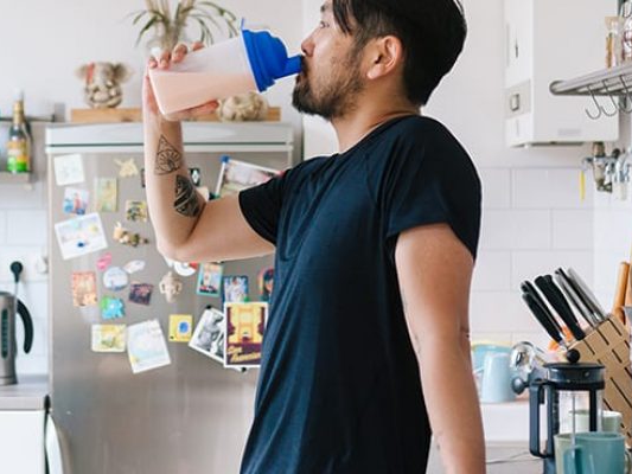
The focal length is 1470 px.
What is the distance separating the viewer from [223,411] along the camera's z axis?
3.92 m

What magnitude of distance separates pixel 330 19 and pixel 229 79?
0.16 m

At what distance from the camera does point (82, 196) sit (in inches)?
154

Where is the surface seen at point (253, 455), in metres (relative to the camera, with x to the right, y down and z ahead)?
(-0.08, 0.28, 1.85)

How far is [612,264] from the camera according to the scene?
3.84 m

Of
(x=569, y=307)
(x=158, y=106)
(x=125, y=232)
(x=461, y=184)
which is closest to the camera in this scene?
(x=461, y=184)

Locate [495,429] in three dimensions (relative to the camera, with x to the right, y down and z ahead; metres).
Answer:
(0.44, 0.47, 3.60)

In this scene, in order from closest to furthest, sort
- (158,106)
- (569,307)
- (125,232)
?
(158,106) < (569,307) < (125,232)

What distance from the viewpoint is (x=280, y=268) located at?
1.89m

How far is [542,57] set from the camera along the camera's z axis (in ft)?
11.6

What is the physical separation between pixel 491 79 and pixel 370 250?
7.70 feet

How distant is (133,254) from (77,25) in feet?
2.82

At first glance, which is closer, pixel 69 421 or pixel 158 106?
pixel 158 106

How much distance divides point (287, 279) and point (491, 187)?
7.46 ft

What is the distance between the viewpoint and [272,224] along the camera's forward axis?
83.5 inches

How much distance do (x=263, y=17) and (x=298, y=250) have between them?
2.58m

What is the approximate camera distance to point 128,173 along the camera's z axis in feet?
12.8

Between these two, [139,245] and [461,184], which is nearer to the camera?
[461,184]

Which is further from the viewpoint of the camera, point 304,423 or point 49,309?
point 49,309

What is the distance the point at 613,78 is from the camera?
97.6 inches

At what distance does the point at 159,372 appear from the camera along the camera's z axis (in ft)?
12.9

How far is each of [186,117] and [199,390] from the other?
1.95 meters

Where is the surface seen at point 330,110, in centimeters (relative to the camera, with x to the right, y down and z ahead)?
(2, -17, 193)
